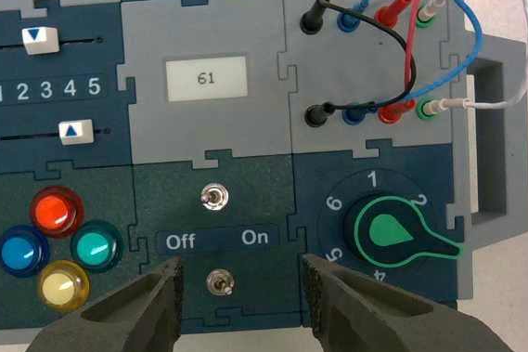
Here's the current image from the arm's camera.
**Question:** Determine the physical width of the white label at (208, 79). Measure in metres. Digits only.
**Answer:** 0.024

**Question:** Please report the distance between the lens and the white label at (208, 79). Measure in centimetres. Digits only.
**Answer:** 24.7

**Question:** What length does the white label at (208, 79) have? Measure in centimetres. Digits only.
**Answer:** 4.9

